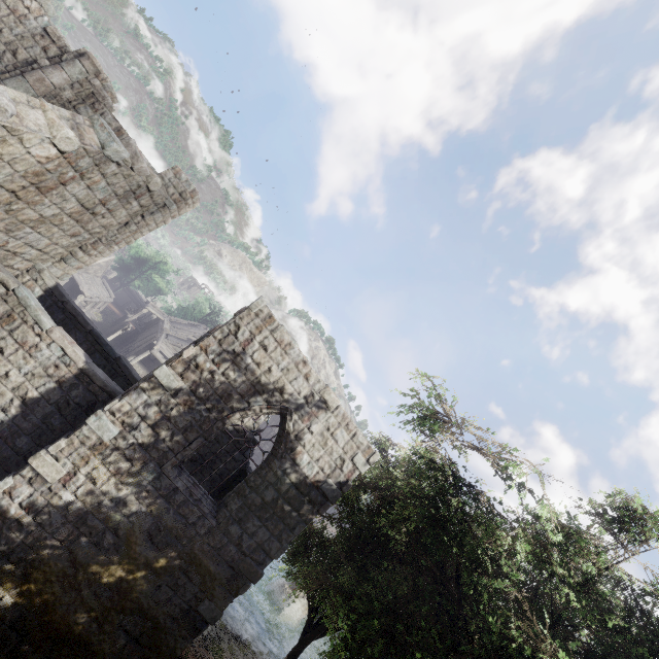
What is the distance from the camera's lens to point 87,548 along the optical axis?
7609mm

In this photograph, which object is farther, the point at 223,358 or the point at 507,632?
the point at 223,358

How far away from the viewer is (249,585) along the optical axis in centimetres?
881

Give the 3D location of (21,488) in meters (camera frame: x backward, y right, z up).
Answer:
(-7.21, -6.75, -3.48)

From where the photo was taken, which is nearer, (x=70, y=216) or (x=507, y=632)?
(x=507, y=632)

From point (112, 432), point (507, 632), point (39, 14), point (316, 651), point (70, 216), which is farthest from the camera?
point (316, 651)

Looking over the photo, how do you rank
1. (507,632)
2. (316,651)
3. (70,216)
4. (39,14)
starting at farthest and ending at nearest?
(316,651), (39,14), (70,216), (507,632)

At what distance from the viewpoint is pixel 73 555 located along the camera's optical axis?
24.6 feet

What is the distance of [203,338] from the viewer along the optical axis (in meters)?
8.84

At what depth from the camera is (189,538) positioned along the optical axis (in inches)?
328

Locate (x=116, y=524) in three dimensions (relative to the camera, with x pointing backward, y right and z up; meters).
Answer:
(-7.82, -5.04, -4.63)

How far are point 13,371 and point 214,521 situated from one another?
628 centimetres

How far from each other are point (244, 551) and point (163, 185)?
12.6 meters

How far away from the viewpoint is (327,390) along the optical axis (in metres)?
9.68

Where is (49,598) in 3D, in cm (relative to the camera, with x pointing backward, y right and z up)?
(-735, -623, -600)

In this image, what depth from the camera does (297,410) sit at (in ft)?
30.7

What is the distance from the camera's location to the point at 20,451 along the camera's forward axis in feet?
27.0

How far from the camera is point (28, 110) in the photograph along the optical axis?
662 centimetres

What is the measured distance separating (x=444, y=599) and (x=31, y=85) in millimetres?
20847

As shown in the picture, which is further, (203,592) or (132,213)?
(132,213)

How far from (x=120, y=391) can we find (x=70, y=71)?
458 inches

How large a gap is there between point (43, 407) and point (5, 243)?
4.73 m

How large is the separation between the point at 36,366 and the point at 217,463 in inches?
305
